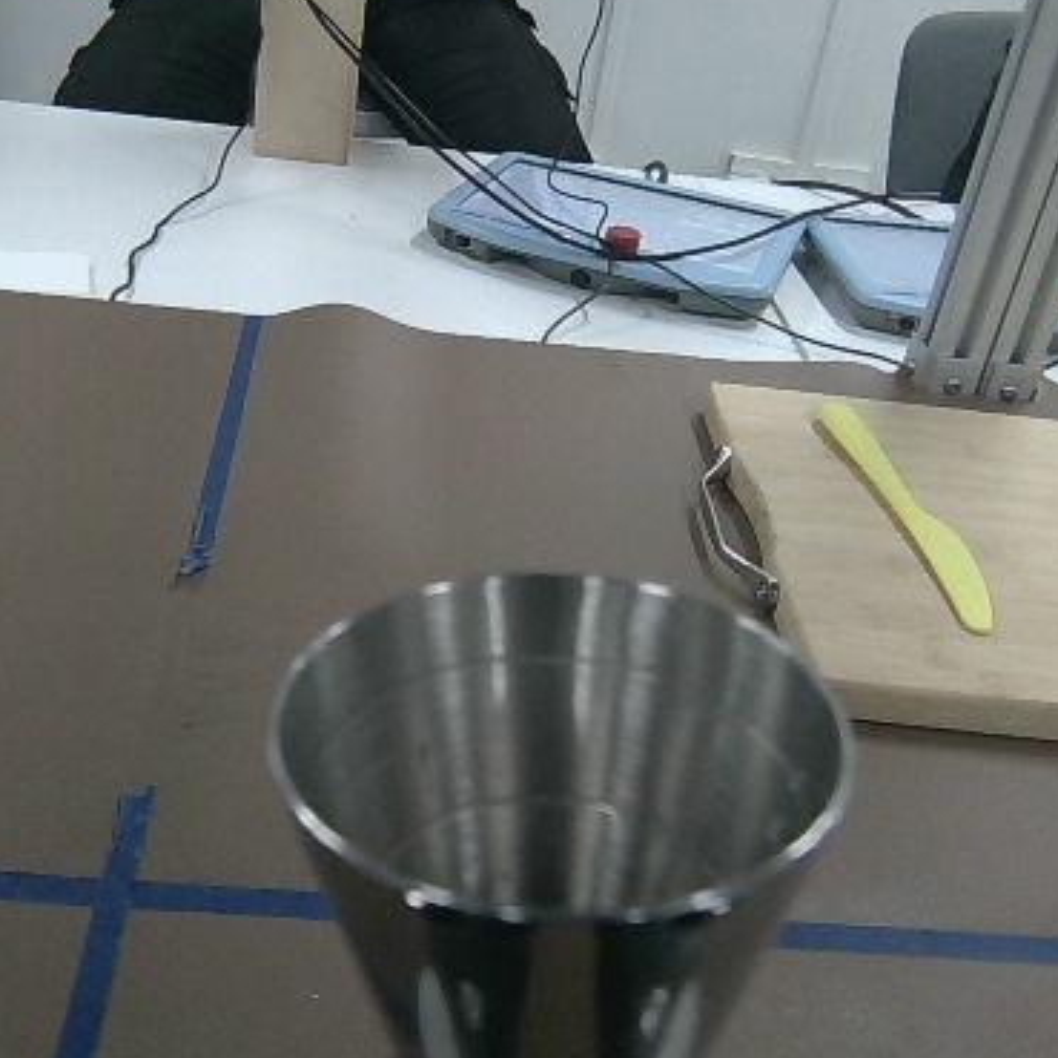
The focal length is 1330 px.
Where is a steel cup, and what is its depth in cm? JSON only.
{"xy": [563, 787], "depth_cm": 23.2}
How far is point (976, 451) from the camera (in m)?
0.648
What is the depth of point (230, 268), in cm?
105.3
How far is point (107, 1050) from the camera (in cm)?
33.4
